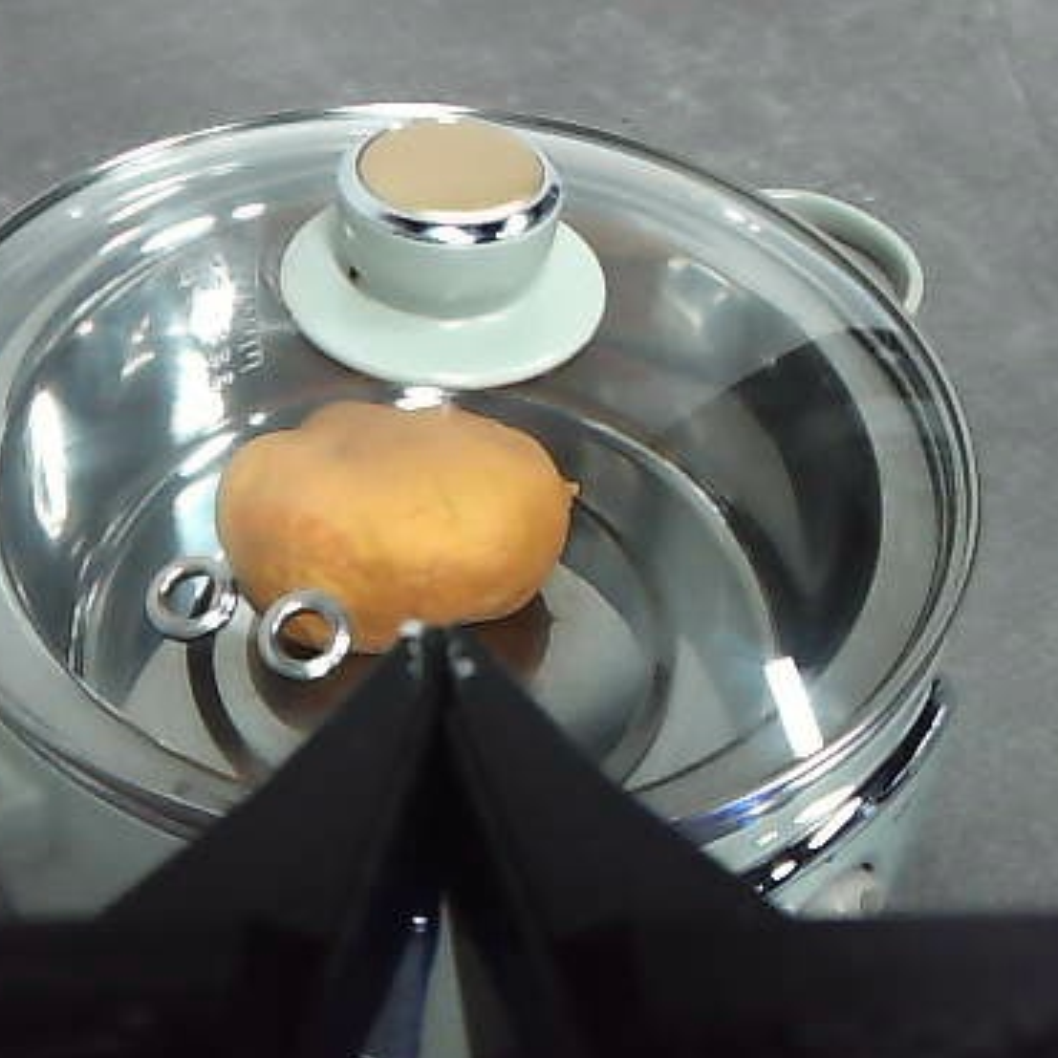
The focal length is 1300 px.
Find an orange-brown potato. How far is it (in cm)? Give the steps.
Location: (425, 517)
Endpoints: (218, 522), (565, 533)
Apparent span = √((565 - 218)² + (533 - 522)²) = 347 px
True span ≈ 8.5 cm
Distance = focal length × true span / apparent span = 1300 × 8.5 / 347 = 31.8 cm
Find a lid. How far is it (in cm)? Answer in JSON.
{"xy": [749, 417], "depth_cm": 36.0}
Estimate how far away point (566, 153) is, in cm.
36.1
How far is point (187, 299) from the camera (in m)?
0.357
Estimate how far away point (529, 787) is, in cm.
9.5
